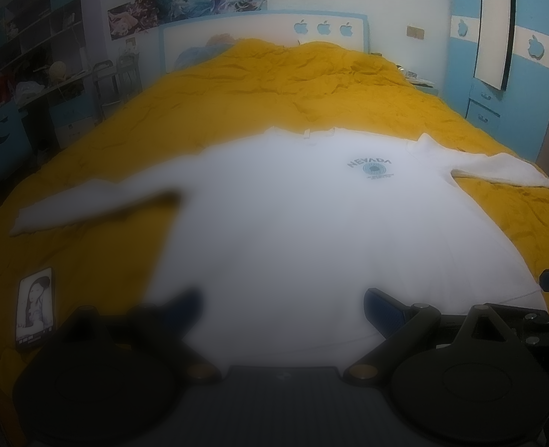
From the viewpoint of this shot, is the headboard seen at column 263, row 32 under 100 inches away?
Yes.
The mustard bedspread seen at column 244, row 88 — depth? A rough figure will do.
46 inches.
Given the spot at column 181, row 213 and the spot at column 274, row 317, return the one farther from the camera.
The spot at column 181, row 213.
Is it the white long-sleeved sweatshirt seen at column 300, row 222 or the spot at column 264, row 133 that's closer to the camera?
The white long-sleeved sweatshirt seen at column 300, row 222.
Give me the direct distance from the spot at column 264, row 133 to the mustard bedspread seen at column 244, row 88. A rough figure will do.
25 inches.
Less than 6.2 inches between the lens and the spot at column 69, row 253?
No.
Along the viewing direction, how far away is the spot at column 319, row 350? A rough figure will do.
9 inches.
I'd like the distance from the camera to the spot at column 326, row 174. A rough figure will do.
21 inches.
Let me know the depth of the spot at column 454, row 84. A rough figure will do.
71 inches.
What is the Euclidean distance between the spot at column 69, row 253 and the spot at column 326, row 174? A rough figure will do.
20 inches.
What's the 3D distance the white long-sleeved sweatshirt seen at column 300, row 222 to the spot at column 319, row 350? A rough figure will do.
8 inches.
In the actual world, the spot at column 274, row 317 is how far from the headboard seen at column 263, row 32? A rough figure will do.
82 inches.
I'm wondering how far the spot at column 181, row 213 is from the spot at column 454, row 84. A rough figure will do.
98 inches.
